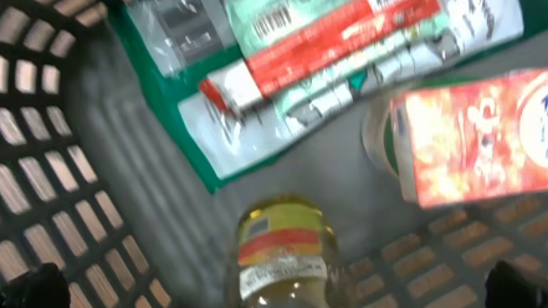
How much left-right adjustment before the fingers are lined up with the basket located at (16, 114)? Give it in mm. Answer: left by 148
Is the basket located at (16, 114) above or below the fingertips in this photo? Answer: above
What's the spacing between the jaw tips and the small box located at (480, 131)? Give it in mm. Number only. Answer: 131
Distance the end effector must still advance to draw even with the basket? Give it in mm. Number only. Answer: 140
